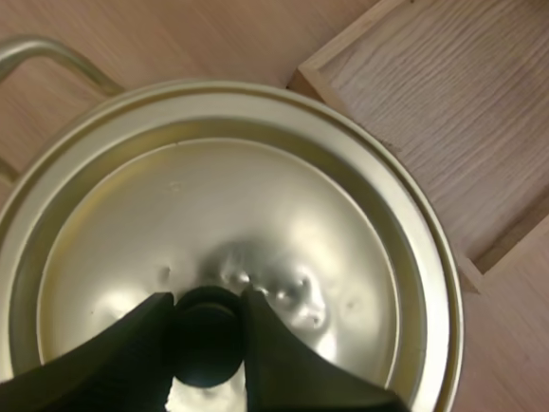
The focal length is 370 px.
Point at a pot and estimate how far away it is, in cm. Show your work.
Position in the image: (233, 185)
Opposite edges: (1, 211), (455, 270)
Size in pixels = √((455 − 1)² + (270 − 211)²) = 458 px
Physical size ≈ 16.9 cm
Depth = focal length × physical size ÷ size in pixels = 370 × 16.9 ÷ 458 = 13.7 cm
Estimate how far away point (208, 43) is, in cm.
21.3
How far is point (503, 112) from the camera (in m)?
0.223
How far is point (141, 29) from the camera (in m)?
0.209
